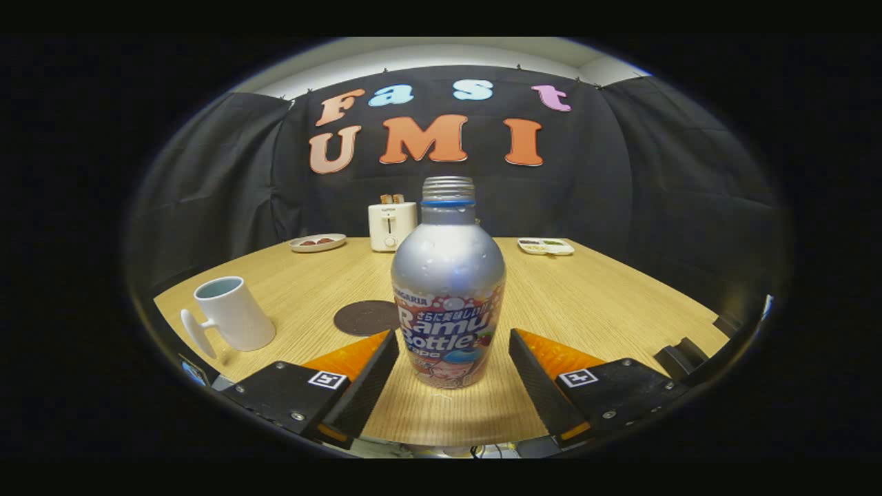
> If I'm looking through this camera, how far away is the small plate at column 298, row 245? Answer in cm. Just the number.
59.3
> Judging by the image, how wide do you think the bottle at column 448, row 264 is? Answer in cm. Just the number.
6.1
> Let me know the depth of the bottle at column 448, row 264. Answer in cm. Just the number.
10.7
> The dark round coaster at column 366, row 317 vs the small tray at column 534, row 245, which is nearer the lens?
dark round coaster
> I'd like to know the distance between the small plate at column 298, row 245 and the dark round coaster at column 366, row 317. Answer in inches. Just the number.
20.2
